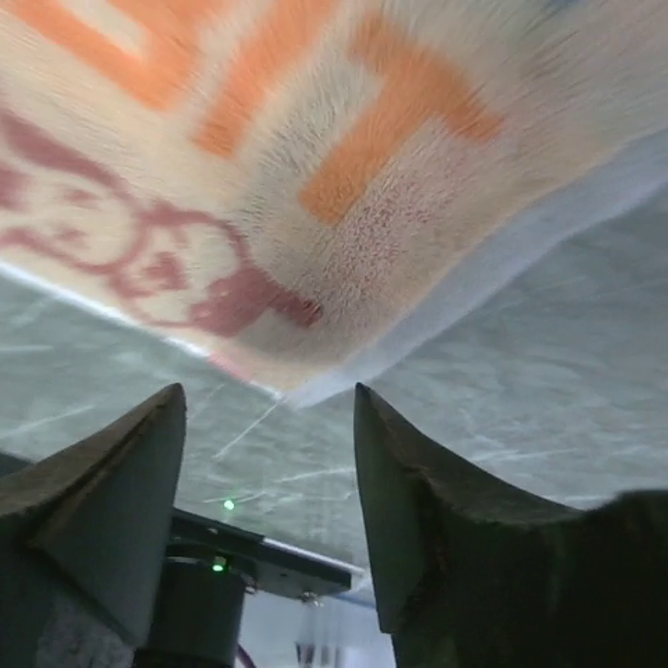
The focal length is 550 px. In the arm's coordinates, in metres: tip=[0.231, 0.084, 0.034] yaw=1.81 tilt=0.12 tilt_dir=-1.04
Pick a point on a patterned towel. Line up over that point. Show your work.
Patterned towel: pixel (290, 184)
Spot straight below the gripper: (279, 318)
Offset right in the picture ≈ 0.003 m
Offset up in the picture ≈ 0.050 m
Picture right, in the arm's axes = (cos(yaw), sin(yaw)) = (cos(1.81), sin(1.81)) = (-0.237, 0.972)
Picture up, in the arm's axes = (-sin(yaw), cos(yaw)) = (-0.972, -0.237)
Move = offset right × picture right + offset up × picture up = 0.003 × (-0.237, 0.972) + 0.050 × (-0.972, -0.237) = (-0.049, -0.009) m
Goal = tip + move = (0.231, 0.084) + (-0.049, -0.009) = (0.182, 0.075) m
Length of the move = √((-0.049)² + (-0.009)²) = 0.050 m
Lined up before moving (within 0.02 m)? 0.050 ≥ 0.02, so no
